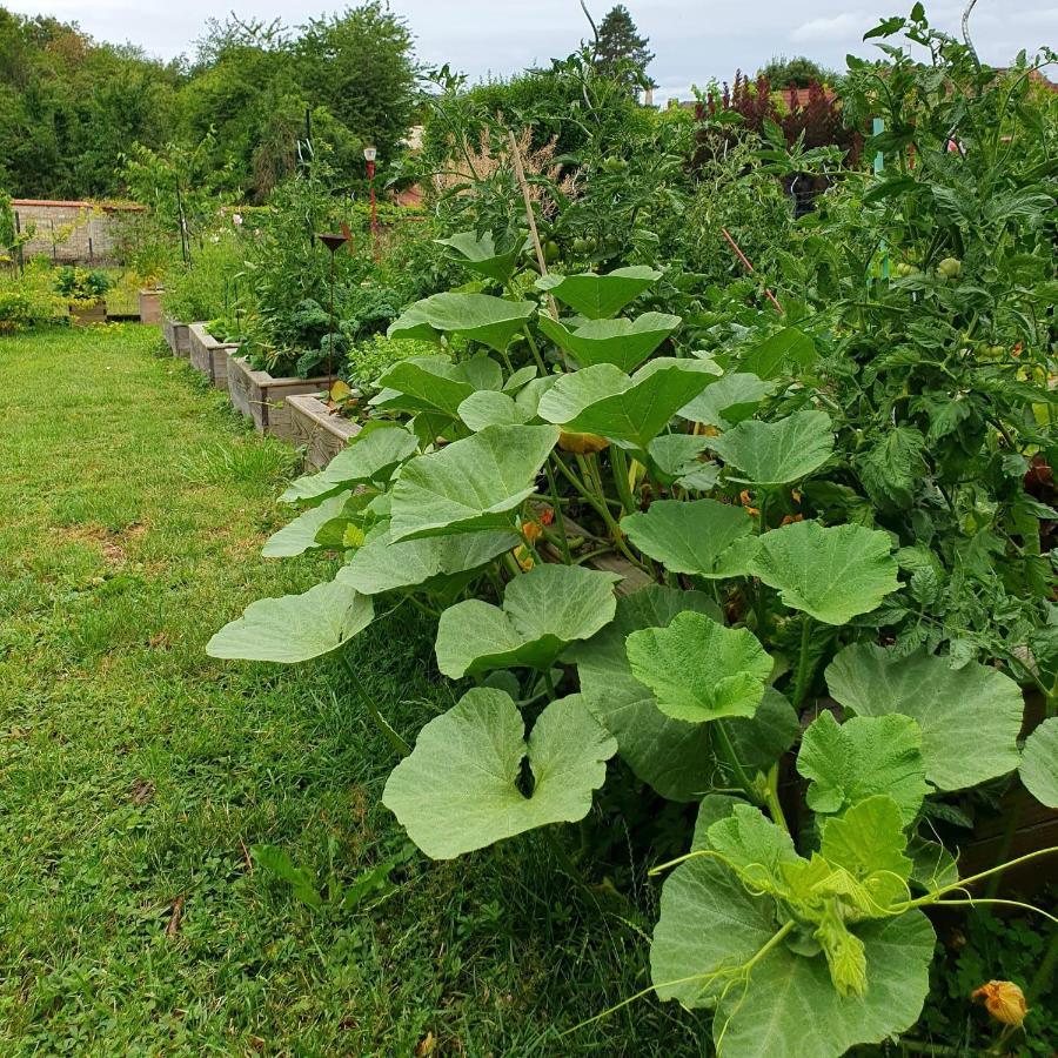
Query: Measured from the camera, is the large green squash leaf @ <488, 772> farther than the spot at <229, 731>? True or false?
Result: False
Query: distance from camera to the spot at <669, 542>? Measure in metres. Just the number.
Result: 1.92
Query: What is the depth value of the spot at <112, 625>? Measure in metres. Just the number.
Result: 2.53
